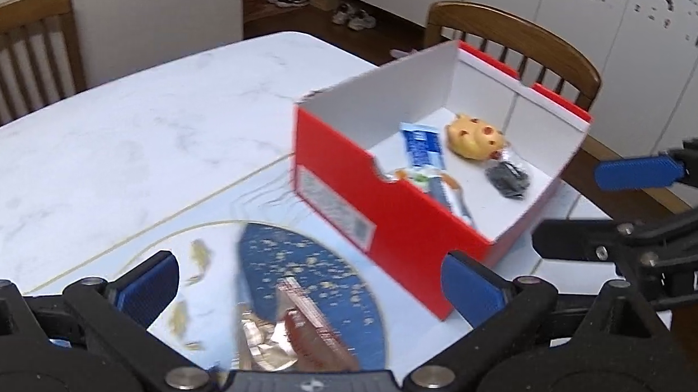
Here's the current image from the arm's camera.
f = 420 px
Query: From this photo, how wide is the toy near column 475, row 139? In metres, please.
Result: I'd say 0.050 m.
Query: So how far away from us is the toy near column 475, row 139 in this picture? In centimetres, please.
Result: Estimated at 46.4 cm.
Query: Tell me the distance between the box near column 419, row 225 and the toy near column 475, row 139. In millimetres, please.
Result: 203 mm or so.
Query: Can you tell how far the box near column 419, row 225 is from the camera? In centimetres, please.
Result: Maybe 31.0 cm.
